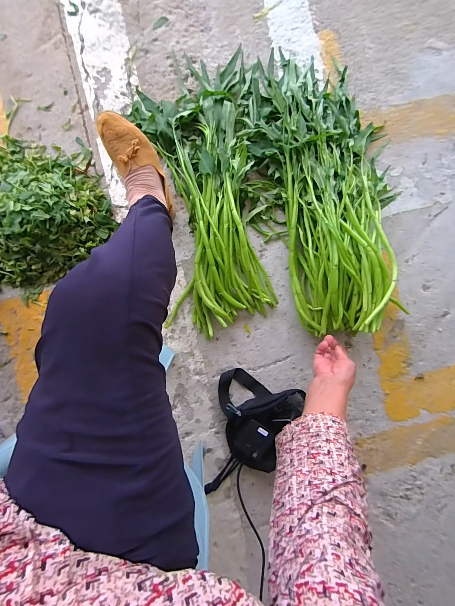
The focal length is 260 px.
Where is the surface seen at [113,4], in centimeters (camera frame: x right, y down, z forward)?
(-26.8, -70.3, 60.9)

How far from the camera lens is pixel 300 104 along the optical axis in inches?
23.96

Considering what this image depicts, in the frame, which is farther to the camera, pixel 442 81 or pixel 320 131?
pixel 442 81

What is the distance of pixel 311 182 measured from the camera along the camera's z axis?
582 mm

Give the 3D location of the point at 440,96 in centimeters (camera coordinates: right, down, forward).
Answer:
(54.7, -53.3, 66.7)

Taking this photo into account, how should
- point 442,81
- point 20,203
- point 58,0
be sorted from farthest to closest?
point 442,81, point 58,0, point 20,203

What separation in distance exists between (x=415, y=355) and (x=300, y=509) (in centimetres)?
59.9

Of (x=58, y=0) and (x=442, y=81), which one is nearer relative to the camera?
(x=58, y=0)

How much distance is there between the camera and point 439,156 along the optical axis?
67.8 centimetres

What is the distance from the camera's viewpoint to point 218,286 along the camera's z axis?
614 millimetres

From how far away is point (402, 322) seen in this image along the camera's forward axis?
0.68 m

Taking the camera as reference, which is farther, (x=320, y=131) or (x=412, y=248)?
(x=412, y=248)

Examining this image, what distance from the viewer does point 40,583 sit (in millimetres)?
179

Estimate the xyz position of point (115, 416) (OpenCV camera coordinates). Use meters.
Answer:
(-0.102, 0.103, 0.235)

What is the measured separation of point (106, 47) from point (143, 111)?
178 millimetres

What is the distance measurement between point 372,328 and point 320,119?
48.1 centimetres

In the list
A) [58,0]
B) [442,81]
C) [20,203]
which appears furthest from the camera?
[442,81]

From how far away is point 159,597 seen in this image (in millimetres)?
171

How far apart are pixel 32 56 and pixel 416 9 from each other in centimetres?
95.6

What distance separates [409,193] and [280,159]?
1.199 feet

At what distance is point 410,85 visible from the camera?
665mm

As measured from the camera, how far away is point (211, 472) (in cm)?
66.7

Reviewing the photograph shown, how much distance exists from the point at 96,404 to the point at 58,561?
107mm
